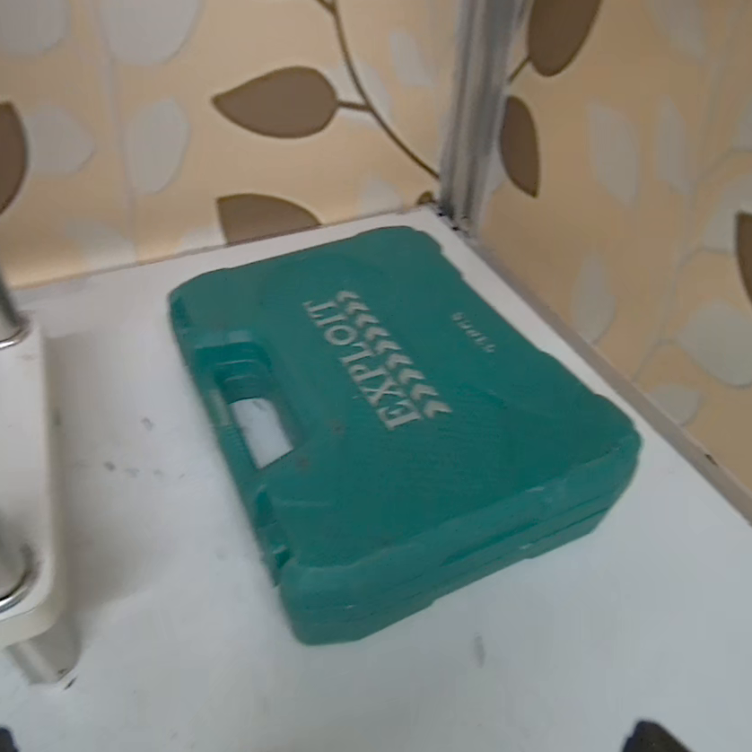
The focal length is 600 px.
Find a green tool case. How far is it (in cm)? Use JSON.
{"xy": [459, 459], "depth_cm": 28.8}
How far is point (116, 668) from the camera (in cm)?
28.6
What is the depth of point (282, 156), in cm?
53.6
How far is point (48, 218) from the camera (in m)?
0.50
